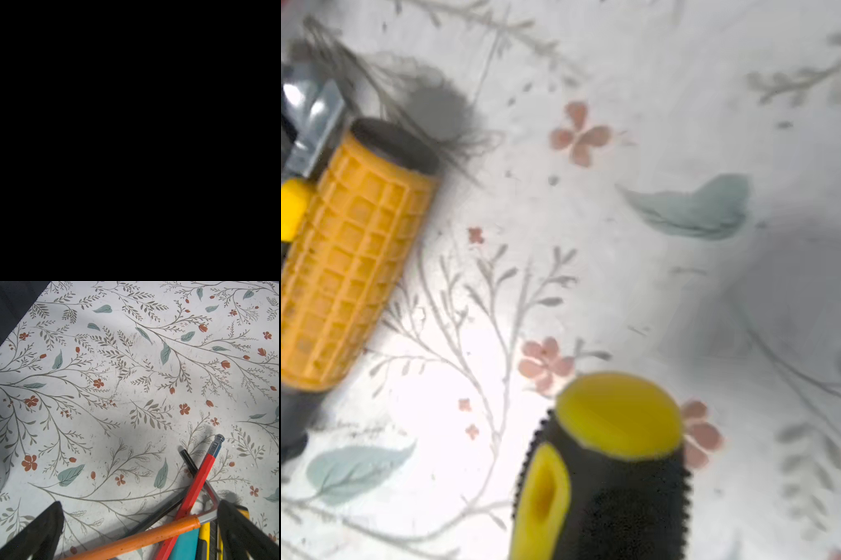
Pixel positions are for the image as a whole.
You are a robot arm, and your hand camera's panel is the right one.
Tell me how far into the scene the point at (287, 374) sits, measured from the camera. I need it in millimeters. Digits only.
123
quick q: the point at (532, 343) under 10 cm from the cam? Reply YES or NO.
NO
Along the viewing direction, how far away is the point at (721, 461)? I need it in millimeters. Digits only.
129
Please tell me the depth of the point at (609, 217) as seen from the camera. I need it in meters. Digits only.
0.123
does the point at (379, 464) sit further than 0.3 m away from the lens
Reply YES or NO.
NO
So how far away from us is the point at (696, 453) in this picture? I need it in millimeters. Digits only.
130
